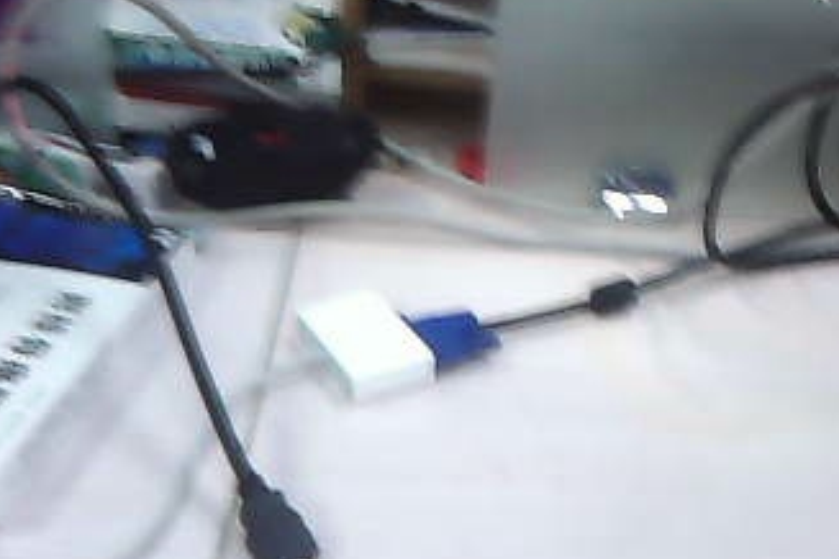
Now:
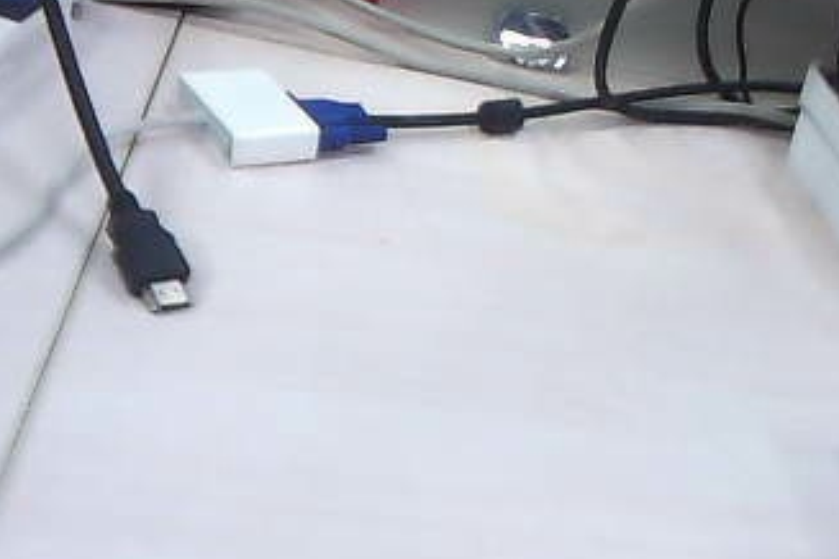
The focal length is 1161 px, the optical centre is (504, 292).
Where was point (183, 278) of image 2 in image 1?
[312, 558]
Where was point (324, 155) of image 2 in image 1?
[441, 374]
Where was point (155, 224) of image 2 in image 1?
[281, 505]
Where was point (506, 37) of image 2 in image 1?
[609, 199]
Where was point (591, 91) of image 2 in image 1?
[700, 248]
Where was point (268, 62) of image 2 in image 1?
[378, 274]
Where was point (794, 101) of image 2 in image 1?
out of view
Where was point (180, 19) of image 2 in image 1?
[297, 234]
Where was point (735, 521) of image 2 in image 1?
out of view
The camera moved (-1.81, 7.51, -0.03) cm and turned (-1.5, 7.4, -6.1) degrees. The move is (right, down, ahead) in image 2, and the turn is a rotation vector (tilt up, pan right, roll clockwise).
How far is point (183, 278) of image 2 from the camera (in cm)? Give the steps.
Match in image 1: (312, 558)
Lens distortion: small
Without the rotation = (312, 558) rotated by (1.5, -7.4, 6.1) degrees = (129, 504)
Shift in y = 504 - 278 = 226 px
Pixels from centre = 504 - 292 = 212 px
Depth = (focal length * move down - pixels from centre * move ahead) / shift = (1161 * 7.51 - 212 * (-0.03)) / 226 = (8719.11 - (-6.36)) / 226 = 8725.47 / 226 = 38.6 cm
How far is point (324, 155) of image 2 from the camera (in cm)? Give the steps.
Match in image 1: (441, 374)
Lens distortion: small
Without the rotation = (441, 374) rotated by (1.5, -7.4, 6.1) degrees = (282, 329)
Shift in y = 329 - 155 = 174 px
Pixels from centre = 329 - 292 = 37 px
Depth = (focal length * move down - pixels from centre * move ahead) / shift = (1161 * 7.51 - 37 * (-0.03)) / 174 = (8719.11 - (-1.11)) / 174 = 8720.22 / 174 = 50.1 cm
